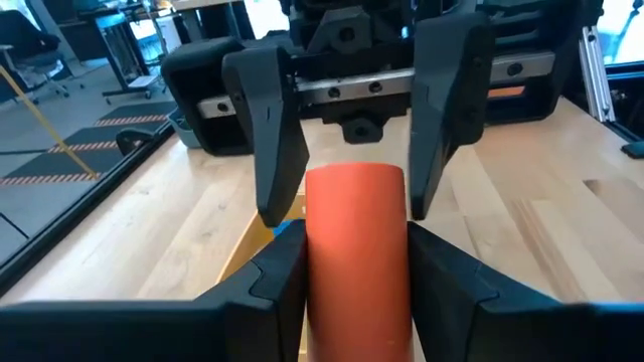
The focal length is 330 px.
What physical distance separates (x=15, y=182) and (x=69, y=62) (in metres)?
2.789

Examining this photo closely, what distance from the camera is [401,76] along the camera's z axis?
0.149 m

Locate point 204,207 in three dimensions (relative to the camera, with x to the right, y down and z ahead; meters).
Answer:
(-0.157, 0.030, 0.427)

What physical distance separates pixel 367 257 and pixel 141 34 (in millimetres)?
4980

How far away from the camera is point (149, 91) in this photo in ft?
12.987

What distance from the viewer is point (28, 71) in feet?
13.551

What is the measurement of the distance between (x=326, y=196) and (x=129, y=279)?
0.340m

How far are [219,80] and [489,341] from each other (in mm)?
171

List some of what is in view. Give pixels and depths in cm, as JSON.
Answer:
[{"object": "red cylinder block", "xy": [356, 251], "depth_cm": 8.1}]

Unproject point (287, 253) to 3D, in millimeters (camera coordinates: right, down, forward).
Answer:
(-9, 17, 80)

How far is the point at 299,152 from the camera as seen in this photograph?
0.492 ft

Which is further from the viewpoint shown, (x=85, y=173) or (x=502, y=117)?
(x=85, y=173)

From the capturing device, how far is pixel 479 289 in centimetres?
6.3

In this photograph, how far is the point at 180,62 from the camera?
6.07 inches

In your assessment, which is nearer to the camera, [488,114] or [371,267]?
[371,267]

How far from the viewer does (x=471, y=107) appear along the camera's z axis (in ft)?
0.454

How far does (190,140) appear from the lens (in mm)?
566

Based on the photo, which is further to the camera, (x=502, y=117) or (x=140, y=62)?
(x=140, y=62)
